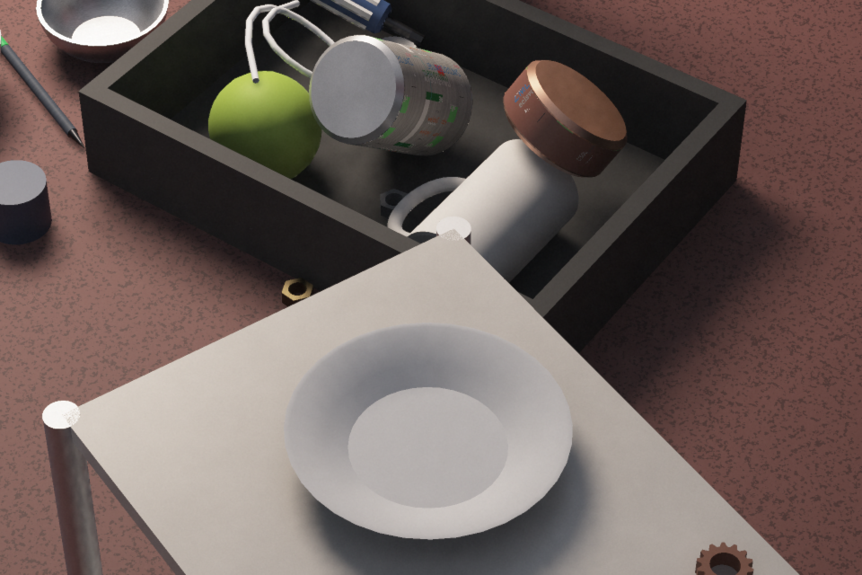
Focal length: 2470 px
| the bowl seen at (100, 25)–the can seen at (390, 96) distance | 31 centimetres. |
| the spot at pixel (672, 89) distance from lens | 171 centimetres. |
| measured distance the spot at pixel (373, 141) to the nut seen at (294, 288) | 11 centimetres. |
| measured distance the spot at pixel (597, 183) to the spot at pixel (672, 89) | 9 centimetres. |
